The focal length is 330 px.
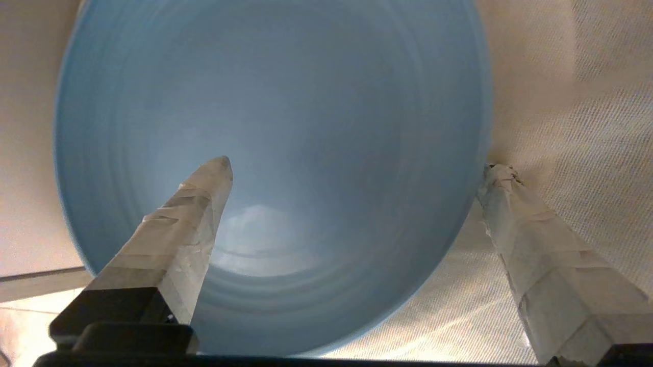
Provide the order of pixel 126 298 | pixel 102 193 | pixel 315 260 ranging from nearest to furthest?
pixel 126 298 < pixel 315 260 < pixel 102 193

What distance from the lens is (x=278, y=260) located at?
0.13m

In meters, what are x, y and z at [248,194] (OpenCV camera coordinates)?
(-0.033, 0.004, 0.136)

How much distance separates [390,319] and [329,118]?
7.9 cm

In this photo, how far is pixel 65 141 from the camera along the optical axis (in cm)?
15.2

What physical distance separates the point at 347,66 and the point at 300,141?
3.3 centimetres

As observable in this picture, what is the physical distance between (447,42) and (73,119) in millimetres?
166

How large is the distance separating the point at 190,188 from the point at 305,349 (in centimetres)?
6.9

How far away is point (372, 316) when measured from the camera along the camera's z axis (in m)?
0.11

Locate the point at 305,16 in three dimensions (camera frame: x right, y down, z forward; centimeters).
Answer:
(-0.9, -6.3, 12.2)

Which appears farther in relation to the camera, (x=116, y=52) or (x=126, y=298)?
(x=116, y=52)

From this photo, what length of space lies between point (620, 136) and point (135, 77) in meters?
0.19

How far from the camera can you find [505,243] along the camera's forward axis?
9.0 centimetres

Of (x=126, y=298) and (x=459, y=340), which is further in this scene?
(x=459, y=340)

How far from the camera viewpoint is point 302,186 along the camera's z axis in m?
0.13

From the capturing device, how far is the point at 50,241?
20.9 centimetres

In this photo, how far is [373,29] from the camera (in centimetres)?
11.4

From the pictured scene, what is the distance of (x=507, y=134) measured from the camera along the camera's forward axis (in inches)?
4.20

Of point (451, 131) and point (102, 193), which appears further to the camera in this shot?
point (102, 193)

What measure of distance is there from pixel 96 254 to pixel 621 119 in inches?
7.84

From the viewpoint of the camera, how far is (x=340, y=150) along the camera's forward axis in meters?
0.12

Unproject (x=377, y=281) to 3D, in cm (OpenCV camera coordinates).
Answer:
(1.7, 3.4, 11.5)

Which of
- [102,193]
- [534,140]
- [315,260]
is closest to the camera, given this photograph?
[534,140]
